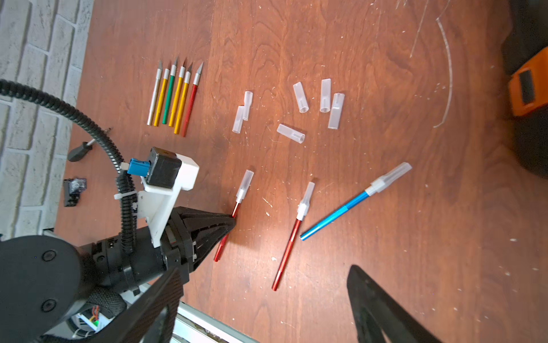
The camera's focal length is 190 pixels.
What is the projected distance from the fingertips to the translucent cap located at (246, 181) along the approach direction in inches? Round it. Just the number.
8

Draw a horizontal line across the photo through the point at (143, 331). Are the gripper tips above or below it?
above

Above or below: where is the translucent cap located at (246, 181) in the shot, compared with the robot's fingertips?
above

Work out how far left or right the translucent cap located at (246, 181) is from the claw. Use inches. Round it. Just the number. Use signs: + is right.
-1

